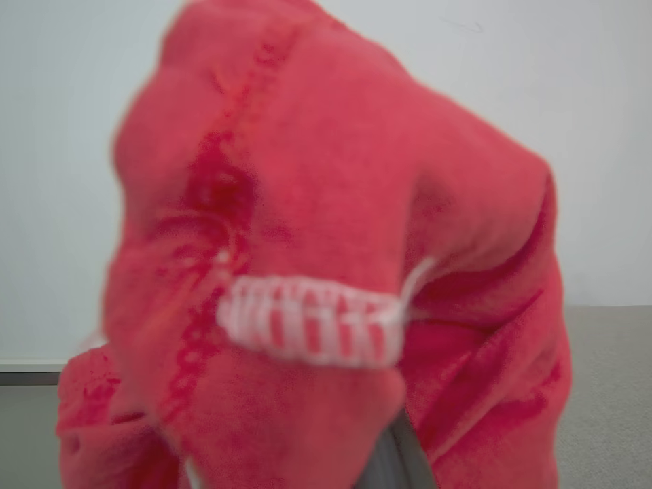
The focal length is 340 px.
The depth of the surface at <437, 37> is 650 millimetres.
The depth of the surface at <640, 295> is 962 millimetres.
The depth of the surface at <568, 49> is 696 millimetres.
